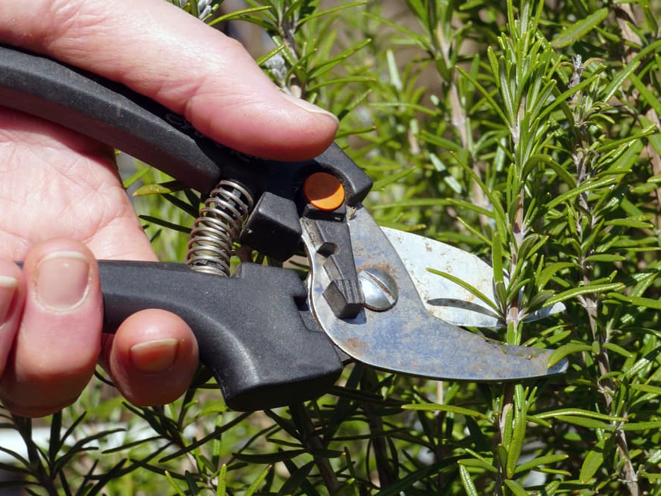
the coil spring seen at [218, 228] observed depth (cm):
25.9
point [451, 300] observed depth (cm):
26.8
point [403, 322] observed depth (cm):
26.1
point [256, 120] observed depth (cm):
26.9
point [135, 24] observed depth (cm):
28.5
